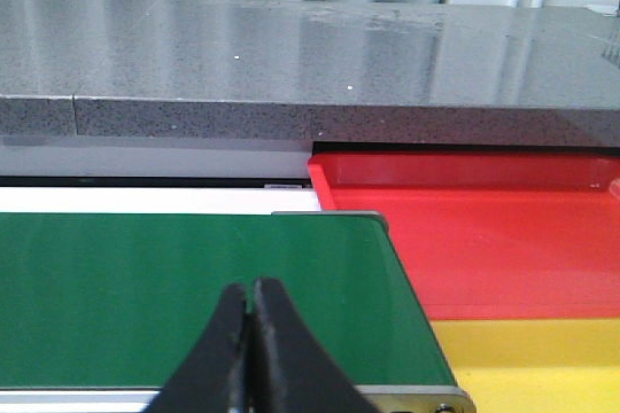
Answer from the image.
Prompt: In the camera on the hand, the yellow tray at (540, 380) is how much up or down from the gripper center line, in cm? Roughly is fine.
Response: down: 17 cm

Prompt: Determine the left-right offset of the red tray at (482, 232) from the fingertips. (in cm) Roughly is fine.
Response: right: 20 cm

Prompt: Figure out whether the yellow tray at (540, 380) lies left or right of the hand.
Response: right

Prompt: Advance the TCP 30 cm along its approach direction: would it remain short of the yellow tray at (540, 380)?
Response: no

Prompt: tcp to the red tray at (482, 232) along the approach axis, how far
(in cm) Roughly is fine.
Response: approx. 34 cm

